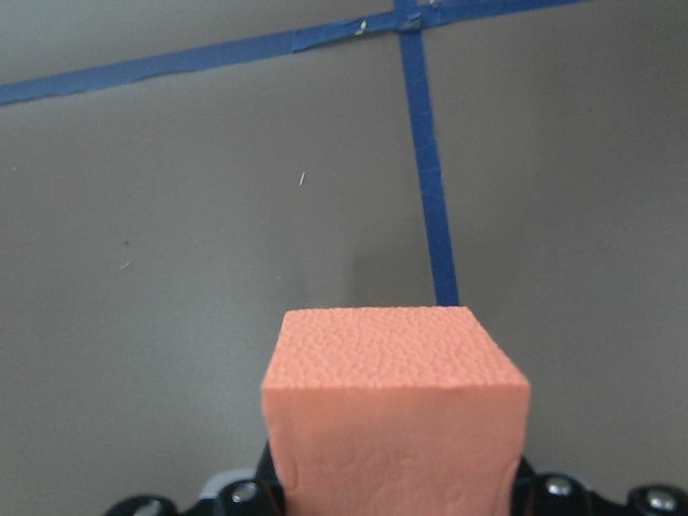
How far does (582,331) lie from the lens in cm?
21.6

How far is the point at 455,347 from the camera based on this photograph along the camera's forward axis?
131 mm

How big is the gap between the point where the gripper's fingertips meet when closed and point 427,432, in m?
0.05

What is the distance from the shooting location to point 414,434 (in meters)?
0.11

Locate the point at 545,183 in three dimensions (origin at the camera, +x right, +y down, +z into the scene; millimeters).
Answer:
(85, -33, 212)

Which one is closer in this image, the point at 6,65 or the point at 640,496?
the point at 640,496

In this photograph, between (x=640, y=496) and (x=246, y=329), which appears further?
(x=246, y=329)

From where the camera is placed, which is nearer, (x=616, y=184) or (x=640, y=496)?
(x=640, y=496)

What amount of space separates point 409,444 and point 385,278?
11.1 cm

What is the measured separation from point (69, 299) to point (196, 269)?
60 millimetres

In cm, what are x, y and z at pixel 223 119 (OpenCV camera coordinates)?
(-5.3, -6.0, 21.6)

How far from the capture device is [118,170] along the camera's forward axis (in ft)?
0.72

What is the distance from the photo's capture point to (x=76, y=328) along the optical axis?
22.5cm

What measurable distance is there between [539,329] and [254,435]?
135mm

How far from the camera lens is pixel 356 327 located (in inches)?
5.58

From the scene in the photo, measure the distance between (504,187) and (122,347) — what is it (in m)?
0.18

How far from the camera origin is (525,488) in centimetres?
10.9

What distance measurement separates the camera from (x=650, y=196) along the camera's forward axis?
0.21m

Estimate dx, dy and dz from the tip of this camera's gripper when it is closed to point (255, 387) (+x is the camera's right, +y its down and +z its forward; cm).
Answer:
(-5.3, 0.0, 6.3)

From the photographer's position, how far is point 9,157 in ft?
0.73

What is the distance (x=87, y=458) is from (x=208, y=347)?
0.256 ft

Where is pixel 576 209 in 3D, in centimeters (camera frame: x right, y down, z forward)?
(9.9, -2.2, 21.3)

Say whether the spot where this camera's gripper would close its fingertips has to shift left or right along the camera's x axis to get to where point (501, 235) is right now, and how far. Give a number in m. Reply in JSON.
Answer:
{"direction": "right", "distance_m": 0.055}

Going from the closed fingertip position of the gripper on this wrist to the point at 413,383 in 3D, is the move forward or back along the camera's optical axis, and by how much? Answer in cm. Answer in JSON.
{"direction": "back", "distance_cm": 4.8}

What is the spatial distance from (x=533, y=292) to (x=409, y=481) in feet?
0.42
